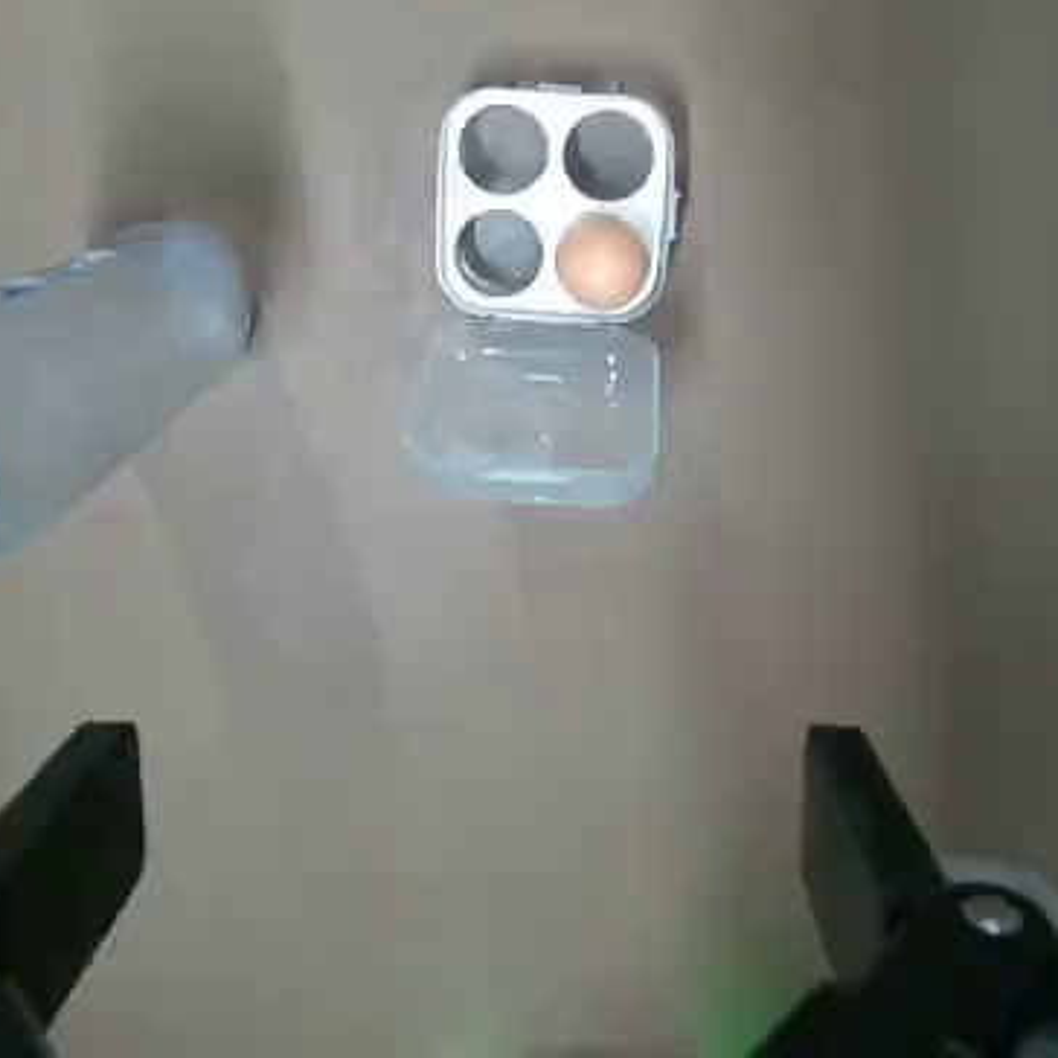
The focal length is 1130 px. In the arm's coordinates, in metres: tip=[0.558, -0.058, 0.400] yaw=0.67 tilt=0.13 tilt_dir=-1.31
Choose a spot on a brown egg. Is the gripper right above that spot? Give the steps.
Brown egg: at (603, 260)
Going straight down, the gripper lands at: (576, 295)
Offset right in the picture: about 0.012 m
Offset up in the picture: about 0.016 m
Picture right, in the arm's axes = (cos(yaw), sin(yaw)) = (cos(0.67), sin(0.67)) = (0.784, 0.621)
Picture up, in the arm's axes = (-sin(yaw), cos(yaw)) = (-0.621, 0.784)
Move = offset right * picture right + offset up * picture up = 0.012 * (0.784, 0.621) + 0.016 * (-0.621, 0.784) = (-0.001, 0.020) m
Target = tip + move = (0.558, -0.058) + (-0.001, 0.020) = (0.557, -0.038) m
Distance to move = sqrt((-0.001)^2 + 0.020^2) = 0.02002 m
Lined up (within 0.02 m)? 0.02002 >= 0.02, so no
